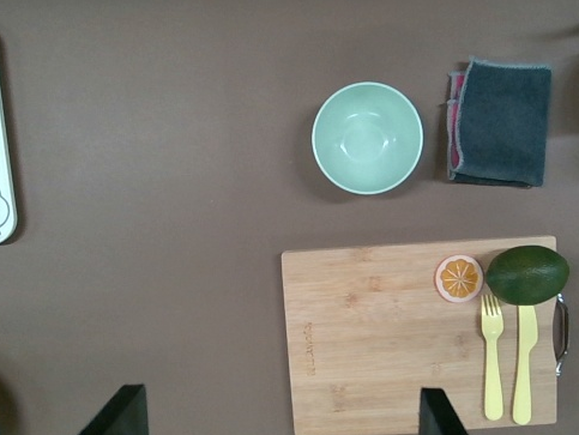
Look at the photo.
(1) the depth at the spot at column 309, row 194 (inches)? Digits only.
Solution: 22.2
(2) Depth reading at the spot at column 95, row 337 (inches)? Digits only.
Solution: 23.5
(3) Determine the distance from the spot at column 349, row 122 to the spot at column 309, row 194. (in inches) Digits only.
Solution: 3.8
